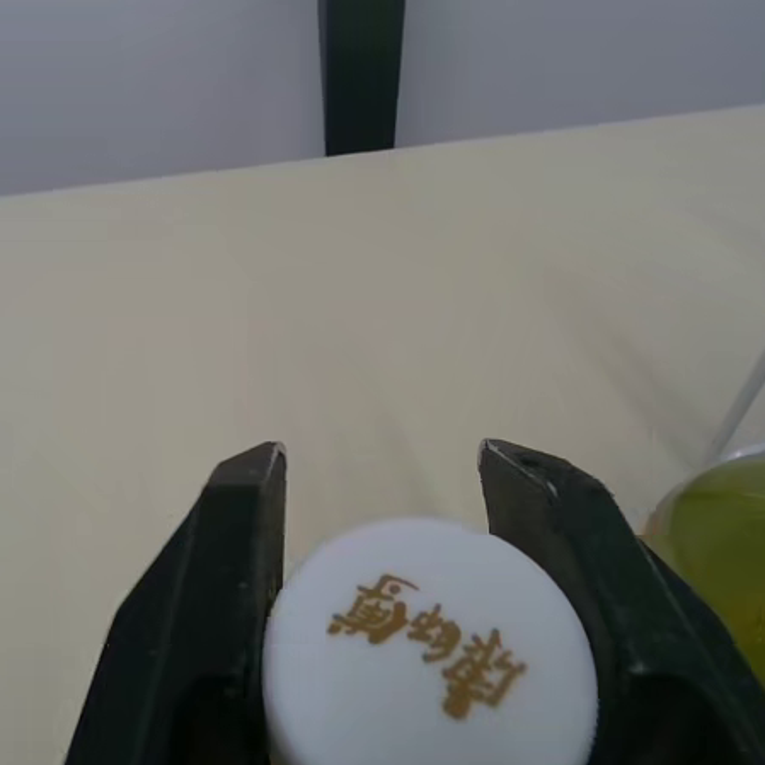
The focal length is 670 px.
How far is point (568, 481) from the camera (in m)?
0.080
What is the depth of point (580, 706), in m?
0.060
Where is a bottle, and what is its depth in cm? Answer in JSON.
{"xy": [430, 678], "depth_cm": 6.1}
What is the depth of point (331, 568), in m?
0.070
